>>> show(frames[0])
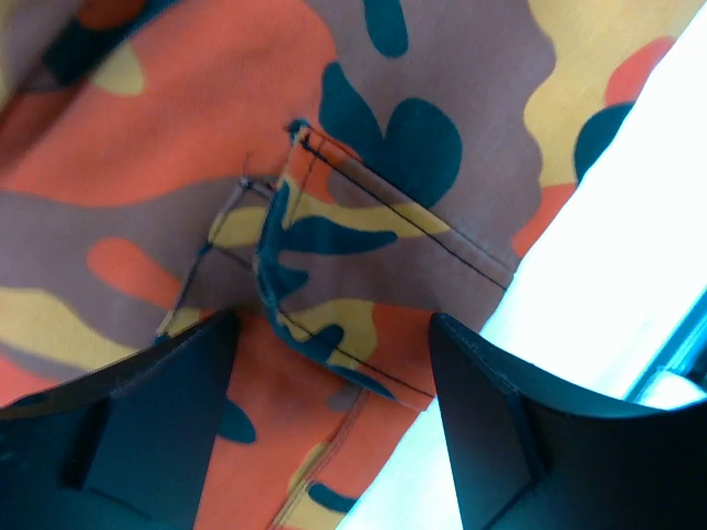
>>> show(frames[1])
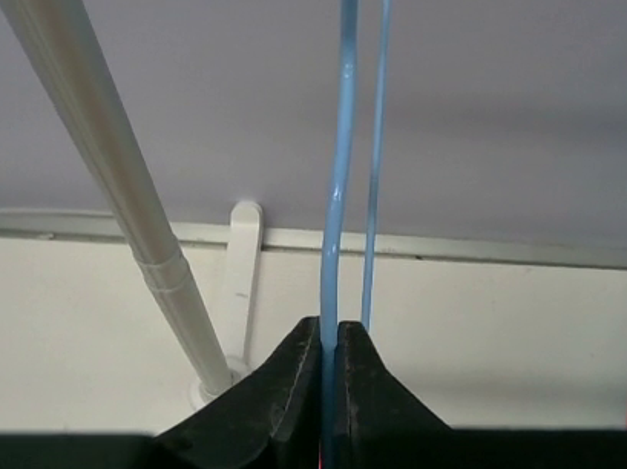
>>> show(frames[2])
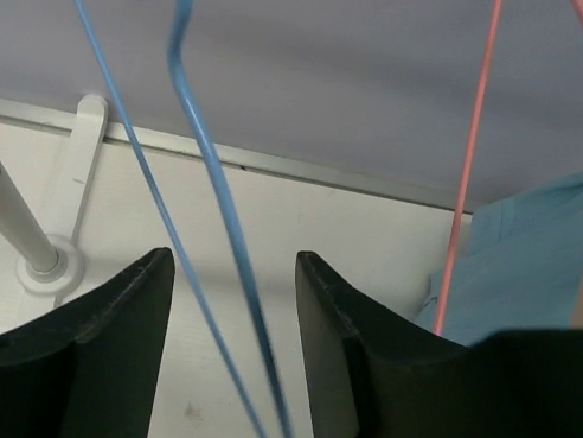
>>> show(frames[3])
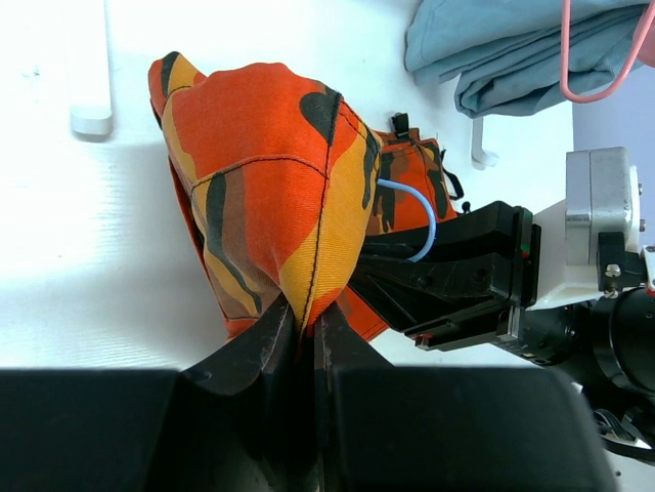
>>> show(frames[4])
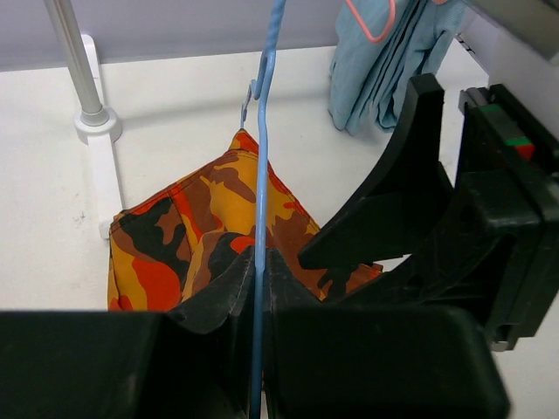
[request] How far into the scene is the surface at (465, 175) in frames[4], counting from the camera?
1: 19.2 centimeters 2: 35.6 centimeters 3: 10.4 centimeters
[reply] 3
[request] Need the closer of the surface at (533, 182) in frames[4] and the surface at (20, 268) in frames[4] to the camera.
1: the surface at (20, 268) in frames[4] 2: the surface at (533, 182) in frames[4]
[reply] 2
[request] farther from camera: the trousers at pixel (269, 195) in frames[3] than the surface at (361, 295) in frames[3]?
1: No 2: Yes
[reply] 1
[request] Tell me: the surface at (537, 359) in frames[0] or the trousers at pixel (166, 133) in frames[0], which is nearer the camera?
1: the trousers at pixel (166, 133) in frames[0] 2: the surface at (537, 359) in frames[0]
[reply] 1
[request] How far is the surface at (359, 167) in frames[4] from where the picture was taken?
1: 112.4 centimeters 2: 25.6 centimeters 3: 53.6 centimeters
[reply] 3
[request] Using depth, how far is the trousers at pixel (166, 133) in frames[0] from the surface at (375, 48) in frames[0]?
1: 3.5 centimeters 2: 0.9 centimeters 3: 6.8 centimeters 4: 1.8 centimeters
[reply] 3
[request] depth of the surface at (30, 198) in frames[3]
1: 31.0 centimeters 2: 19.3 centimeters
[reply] 1
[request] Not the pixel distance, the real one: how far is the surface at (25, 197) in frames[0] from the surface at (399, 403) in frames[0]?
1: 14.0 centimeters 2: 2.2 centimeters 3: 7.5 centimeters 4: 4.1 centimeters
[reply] 1
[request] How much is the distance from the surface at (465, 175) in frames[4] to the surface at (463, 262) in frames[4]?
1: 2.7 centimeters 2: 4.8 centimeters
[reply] 1
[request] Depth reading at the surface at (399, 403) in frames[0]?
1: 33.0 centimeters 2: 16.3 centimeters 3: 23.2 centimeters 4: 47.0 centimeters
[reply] 2
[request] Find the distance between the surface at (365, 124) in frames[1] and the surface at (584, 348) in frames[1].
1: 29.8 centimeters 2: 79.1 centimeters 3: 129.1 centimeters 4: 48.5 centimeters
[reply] 1
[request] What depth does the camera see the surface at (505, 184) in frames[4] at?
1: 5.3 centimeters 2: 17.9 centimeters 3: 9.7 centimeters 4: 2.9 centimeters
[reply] 3
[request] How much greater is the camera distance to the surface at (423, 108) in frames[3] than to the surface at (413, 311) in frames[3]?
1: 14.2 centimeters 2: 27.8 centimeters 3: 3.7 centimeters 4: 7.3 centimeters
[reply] 2
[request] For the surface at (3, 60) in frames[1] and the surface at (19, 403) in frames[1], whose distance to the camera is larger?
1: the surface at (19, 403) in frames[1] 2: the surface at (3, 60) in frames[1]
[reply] 1
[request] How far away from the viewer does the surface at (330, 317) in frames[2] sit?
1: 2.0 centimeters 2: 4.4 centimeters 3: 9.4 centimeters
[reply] 3
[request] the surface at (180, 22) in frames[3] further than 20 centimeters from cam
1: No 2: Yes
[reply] 2
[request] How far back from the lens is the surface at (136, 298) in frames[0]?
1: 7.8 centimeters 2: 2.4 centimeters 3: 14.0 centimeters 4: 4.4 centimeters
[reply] 3
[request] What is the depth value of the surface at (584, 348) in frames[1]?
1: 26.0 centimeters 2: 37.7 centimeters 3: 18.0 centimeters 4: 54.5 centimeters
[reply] 4
